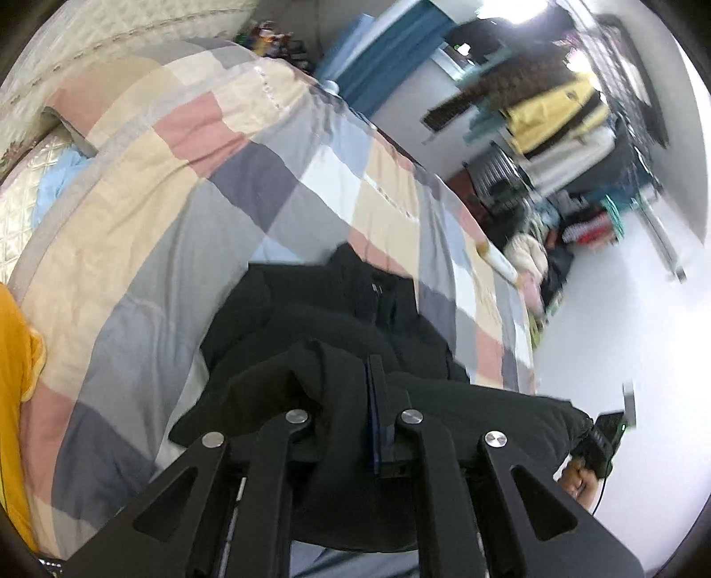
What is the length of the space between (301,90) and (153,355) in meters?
0.851

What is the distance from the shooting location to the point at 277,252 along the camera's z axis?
470 mm

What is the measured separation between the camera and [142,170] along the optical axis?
30.9 cm

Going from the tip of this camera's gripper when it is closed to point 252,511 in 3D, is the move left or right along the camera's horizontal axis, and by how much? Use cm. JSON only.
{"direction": "left", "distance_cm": 2.2}

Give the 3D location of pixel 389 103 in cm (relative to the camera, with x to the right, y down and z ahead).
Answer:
(30.5, -155.6, 183.6)

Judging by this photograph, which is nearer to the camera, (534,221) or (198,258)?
(198,258)

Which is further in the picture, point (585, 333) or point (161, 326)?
point (585, 333)

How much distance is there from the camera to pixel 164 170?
1.130 feet

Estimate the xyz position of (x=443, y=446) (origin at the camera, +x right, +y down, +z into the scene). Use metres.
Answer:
(0.026, 0.043, 0.066)

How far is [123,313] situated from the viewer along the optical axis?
10.41 inches

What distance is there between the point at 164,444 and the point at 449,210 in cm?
108.4

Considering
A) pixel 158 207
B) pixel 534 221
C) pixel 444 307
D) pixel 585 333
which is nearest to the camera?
pixel 158 207

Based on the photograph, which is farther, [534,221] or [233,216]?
[534,221]

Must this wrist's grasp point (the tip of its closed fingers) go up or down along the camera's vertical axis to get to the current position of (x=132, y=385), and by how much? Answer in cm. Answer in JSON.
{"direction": "down", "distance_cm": 8.0}

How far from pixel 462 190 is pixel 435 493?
2396mm

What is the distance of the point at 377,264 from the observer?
0.638m

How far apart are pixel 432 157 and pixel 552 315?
1.761 meters

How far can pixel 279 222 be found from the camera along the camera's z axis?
49.6cm

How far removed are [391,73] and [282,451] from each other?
225.8cm

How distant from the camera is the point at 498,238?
77.75 inches

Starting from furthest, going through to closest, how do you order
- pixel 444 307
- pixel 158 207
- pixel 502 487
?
pixel 444 307 > pixel 158 207 > pixel 502 487

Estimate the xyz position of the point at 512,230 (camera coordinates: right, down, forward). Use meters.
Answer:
(1.302, -0.511, 1.904)

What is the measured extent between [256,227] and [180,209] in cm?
14.4

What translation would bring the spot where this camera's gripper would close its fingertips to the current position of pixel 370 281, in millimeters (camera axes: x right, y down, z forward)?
(35, -58, 389)

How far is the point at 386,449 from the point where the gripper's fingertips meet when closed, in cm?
6.1

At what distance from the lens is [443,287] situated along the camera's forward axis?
756 millimetres

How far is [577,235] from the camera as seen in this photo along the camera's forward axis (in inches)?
58.50
